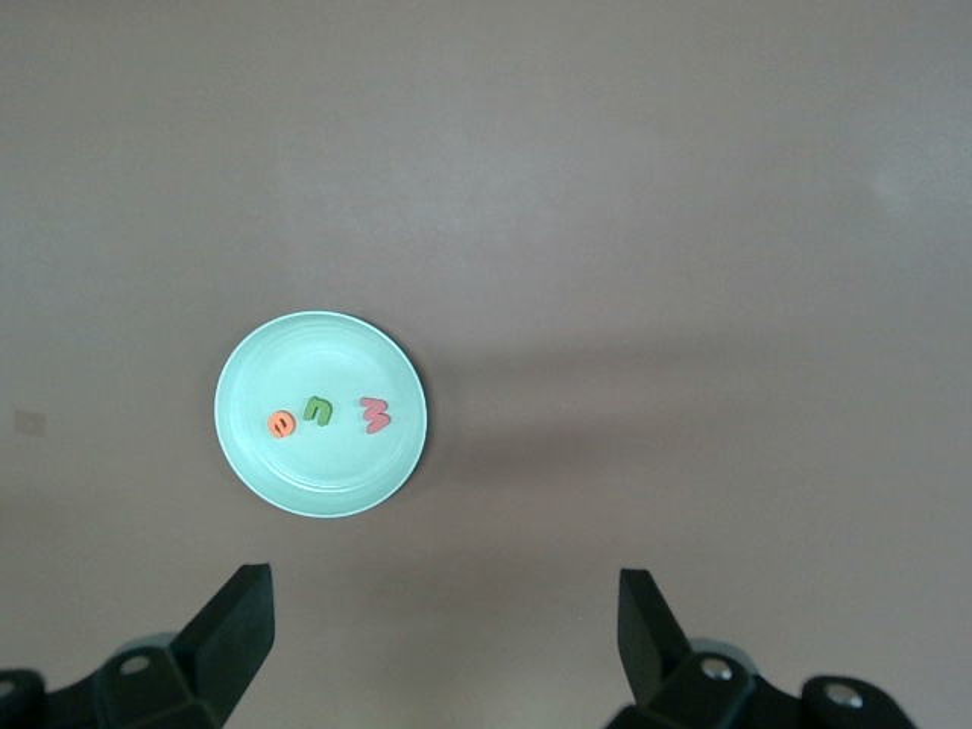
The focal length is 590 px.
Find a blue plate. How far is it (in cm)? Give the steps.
Position in the image: (319, 394)
Opposite edges: (214, 414), (426, 414)
Apparent span = 426 − 214 = 212 px
Actual span ≈ 19.7 cm
Depth = focal length × actual span / apparent span = 590 × 19.7 / 212 = 54.8 cm
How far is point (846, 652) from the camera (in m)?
0.601
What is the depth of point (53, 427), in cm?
57.6
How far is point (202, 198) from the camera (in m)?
0.539
